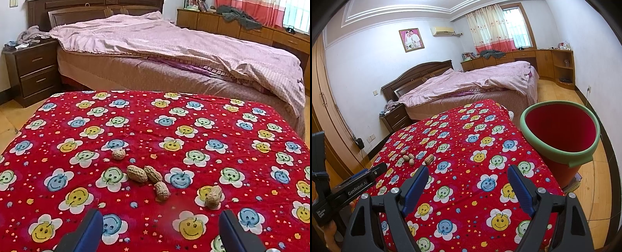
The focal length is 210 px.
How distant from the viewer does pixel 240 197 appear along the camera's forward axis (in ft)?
0.797

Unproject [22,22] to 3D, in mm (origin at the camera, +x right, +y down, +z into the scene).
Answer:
(-1254, -1035, 1580)

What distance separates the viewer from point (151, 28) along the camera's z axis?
88.04 inches

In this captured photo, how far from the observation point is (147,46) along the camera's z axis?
1.302 metres

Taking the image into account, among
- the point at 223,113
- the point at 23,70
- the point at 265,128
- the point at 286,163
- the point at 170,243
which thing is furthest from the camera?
the point at 23,70

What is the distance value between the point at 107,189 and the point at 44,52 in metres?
1.774

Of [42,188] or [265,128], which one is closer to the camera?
[42,188]

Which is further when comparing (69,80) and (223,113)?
(69,80)

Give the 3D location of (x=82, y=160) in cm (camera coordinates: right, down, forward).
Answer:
(-10.2, 4.6, 28.5)

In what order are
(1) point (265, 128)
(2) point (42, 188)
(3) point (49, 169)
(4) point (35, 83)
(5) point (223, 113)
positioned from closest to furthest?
(2) point (42, 188) < (3) point (49, 169) < (1) point (265, 128) < (5) point (223, 113) < (4) point (35, 83)

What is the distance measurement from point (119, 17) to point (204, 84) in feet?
5.610

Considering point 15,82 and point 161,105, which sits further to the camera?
point 15,82

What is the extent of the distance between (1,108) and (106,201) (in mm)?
2000

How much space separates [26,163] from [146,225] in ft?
0.663

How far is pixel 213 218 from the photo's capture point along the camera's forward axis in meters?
0.216

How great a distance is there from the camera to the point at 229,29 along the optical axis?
3023mm

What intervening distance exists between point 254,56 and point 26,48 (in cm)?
178.4

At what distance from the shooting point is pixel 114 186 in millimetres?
253

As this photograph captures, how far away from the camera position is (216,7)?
3.247 meters

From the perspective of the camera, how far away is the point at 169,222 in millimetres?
209

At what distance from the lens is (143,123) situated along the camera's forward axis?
0.384 metres

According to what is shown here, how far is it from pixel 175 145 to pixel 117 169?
0.102 meters

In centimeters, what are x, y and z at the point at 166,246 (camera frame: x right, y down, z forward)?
(1.1, 11.6, 18.5)
